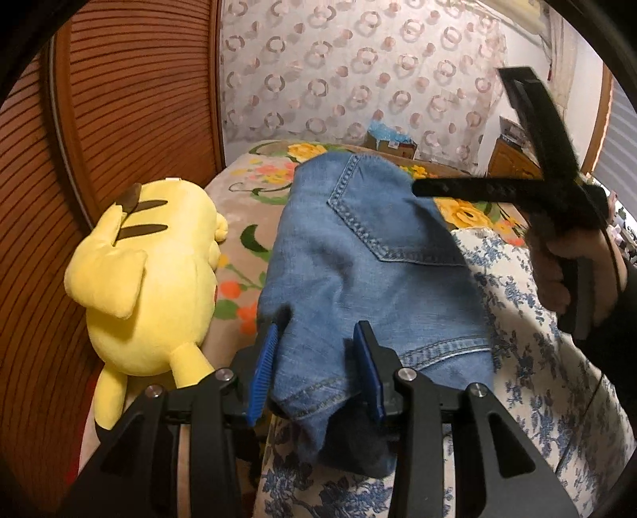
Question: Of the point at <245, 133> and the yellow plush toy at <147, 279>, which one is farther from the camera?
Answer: the point at <245, 133>

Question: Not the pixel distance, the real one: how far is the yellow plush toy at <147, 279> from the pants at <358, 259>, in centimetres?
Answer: 28.3 cm

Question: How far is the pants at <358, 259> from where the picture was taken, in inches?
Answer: 6.4 in

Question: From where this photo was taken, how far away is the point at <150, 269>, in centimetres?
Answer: 28.9 cm

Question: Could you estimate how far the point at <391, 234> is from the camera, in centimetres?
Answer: 18.4 cm

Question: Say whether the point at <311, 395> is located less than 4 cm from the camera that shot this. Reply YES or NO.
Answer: NO

